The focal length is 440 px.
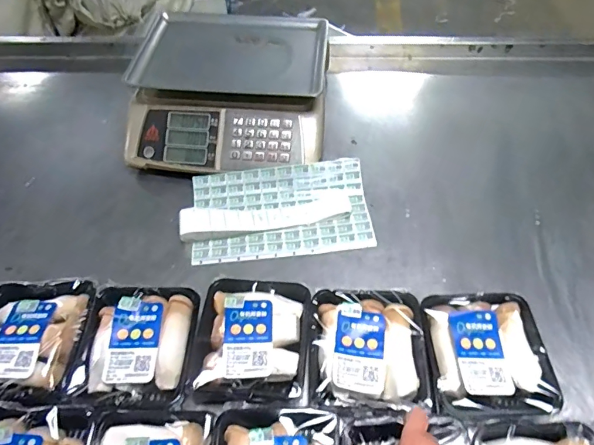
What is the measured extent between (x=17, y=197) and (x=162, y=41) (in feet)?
1.24

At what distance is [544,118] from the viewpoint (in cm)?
82.0

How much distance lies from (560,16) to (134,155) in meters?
2.55

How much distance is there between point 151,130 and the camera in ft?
2.48

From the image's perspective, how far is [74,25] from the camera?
1.63 m

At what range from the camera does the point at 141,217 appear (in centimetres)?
72.6

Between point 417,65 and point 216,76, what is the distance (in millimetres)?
445

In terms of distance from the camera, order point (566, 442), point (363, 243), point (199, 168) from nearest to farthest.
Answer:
point (566, 442)
point (363, 243)
point (199, 168)

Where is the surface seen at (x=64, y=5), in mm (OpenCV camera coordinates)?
(-802, -749, 1526)

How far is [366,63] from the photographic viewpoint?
3.158ft

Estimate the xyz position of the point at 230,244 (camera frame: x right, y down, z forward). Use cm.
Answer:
(-10.3, 3.5, 67.8)

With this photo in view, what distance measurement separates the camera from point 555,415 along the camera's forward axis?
0.47 m

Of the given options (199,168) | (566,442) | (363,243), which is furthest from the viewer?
(199,168)

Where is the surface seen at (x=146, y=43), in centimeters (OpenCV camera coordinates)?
(-27.6, -33.0, 81.1)

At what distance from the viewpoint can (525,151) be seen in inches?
30.39

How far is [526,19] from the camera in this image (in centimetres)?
235.8

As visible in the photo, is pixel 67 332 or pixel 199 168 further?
pixel 199 168

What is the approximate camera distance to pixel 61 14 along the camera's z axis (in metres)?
1.62

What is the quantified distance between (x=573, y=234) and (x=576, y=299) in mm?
113

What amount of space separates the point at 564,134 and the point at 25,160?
3.206ft

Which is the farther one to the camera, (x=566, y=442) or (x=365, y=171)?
(x=365, y=171)

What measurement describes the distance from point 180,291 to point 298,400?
0.21 meters
